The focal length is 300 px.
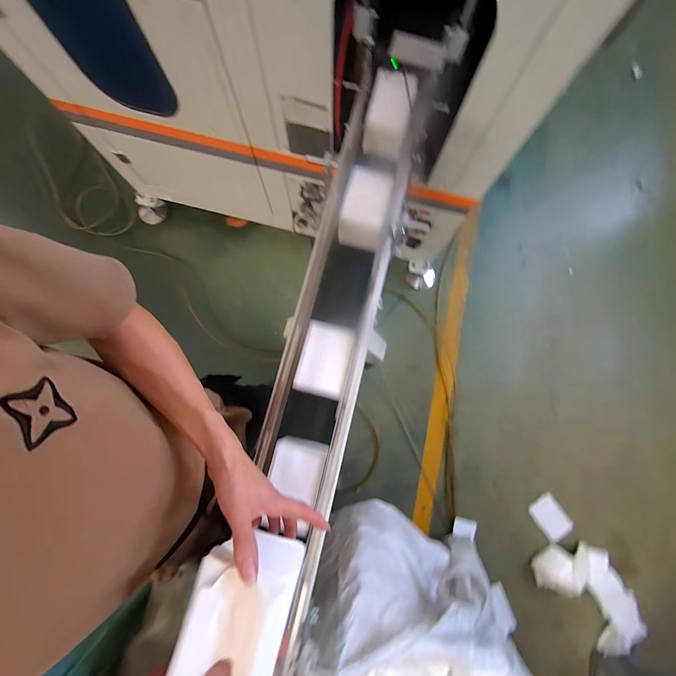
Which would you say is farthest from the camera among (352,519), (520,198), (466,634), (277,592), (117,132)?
(520,198)

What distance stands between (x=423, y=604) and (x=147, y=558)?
2.735 feet

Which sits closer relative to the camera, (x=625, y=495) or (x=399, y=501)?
(x=399, y=501)

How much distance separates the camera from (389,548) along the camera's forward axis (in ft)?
2.787

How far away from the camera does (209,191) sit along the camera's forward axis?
4.213 ft

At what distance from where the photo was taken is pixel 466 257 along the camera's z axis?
1490mm

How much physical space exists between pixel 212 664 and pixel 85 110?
150.4 centimetres

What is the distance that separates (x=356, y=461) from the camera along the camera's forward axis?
134.7 cm

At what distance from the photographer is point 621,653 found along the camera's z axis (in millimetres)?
1140

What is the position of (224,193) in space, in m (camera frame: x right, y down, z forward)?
(-0.493, -0.624, 1.281)

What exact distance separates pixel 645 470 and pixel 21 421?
228.7 centimetres

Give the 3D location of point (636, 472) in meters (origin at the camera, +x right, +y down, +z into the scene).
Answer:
(1.511, 0.684, 1.499)

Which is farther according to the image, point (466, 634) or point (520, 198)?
point (520, 198)

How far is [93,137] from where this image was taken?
3.731ft

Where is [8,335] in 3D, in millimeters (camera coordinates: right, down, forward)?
(-231, -2, 207)

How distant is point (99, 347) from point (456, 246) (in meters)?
1.492

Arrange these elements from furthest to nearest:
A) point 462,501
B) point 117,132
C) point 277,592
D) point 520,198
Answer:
1. point 520,198
2. point 462,501
3. point 117,132
4. point 277,592

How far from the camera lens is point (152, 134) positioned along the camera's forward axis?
1037mm

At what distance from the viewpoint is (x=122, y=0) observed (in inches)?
27.62

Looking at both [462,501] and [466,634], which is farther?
[462,501]

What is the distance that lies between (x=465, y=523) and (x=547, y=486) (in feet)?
1.462

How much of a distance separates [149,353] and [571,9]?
0.867 metres

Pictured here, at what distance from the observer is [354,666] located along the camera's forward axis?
20.18 inches
